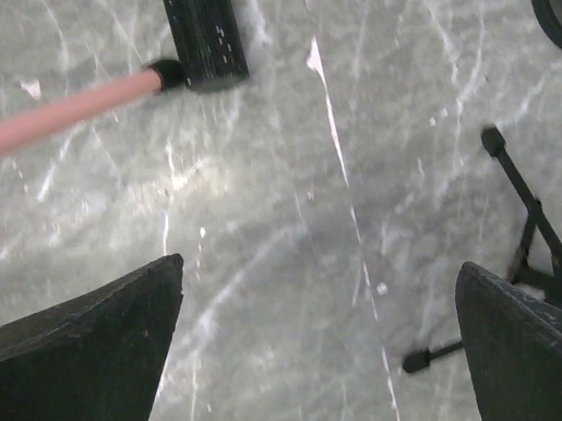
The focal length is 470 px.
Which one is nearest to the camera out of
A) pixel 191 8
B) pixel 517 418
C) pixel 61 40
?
pixel 517 418

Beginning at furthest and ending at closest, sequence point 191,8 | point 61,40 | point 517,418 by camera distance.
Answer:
1. point 61,40
2. point 191,8
3. point 517,418

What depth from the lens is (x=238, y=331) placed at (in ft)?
1.061

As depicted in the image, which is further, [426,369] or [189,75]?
[426,369]

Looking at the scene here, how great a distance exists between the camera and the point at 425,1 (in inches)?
12.40

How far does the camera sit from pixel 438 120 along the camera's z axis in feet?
1.048

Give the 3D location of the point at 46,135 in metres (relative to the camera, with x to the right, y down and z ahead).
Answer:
(-0.106, -0.034, 0.229)

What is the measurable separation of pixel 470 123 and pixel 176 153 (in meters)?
0.203

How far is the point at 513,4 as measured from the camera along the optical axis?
317mm

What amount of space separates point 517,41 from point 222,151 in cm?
22.2

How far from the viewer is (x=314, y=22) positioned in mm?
314

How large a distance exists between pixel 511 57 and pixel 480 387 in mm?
278

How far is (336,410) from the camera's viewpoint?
1.077 ft

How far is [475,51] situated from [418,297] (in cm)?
17.8

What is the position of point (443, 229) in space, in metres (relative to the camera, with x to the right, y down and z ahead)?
(0.116, 0.014, 0.324)

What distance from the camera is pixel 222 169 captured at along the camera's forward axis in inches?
12.49

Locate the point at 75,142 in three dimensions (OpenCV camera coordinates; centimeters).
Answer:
(-12.8, -4.3, 31.4)

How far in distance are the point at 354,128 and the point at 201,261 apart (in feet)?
0.445

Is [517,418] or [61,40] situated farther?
[61,40]

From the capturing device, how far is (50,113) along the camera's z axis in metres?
0.230

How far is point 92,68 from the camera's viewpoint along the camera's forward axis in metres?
0.312

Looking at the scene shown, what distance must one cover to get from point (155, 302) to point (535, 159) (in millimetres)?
296

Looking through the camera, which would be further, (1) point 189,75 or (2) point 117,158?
(2) point 117,158
